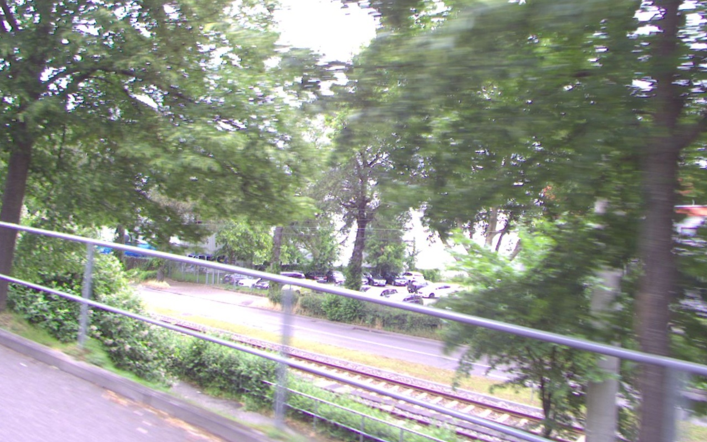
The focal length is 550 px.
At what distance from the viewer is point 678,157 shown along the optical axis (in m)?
3.03

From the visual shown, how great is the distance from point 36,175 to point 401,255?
203 feet

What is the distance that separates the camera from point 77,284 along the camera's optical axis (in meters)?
14.5

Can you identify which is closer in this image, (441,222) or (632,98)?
(632,98)

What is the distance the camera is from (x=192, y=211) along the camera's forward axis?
27.2ft

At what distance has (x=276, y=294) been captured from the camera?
40590 mm

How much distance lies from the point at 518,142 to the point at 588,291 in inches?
54.9

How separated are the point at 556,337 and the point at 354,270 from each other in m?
32.7

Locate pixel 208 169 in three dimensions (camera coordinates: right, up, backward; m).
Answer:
(-1.52, 0.53, -5.75)

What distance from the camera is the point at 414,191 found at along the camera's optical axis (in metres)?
4.88

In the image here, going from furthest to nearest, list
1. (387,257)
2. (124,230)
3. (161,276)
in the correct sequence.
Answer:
(387,257)
(161,276)
(124,230)

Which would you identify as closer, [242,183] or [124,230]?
[242,183]

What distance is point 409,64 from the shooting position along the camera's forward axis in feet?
8.87

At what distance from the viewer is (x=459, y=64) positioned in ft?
7.40

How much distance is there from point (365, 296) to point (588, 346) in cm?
3221

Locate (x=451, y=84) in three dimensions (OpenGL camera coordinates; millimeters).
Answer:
(422, 567, -2350)

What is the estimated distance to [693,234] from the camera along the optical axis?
4.10 metres

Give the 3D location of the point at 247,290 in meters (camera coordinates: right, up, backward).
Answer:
(-9.77, -6.09, -50.18)

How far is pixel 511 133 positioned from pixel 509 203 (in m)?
1.25

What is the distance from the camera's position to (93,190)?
20.6 feet

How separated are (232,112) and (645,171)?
5.00m

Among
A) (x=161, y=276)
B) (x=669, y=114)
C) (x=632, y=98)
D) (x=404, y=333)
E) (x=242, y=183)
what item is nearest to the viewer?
(x=632, y=98)

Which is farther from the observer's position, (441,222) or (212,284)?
(212,284)
